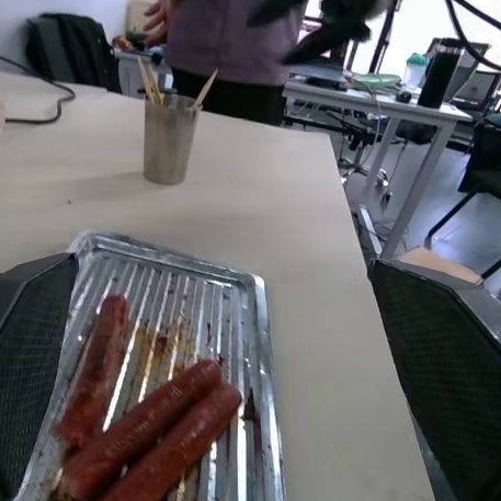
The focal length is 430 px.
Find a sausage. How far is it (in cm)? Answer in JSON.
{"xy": [137, 420], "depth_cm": 19.4}
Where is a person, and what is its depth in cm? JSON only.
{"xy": [221, 34], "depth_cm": 97.3}
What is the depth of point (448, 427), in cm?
7.2
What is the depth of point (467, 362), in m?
0.07
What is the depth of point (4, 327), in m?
0.07
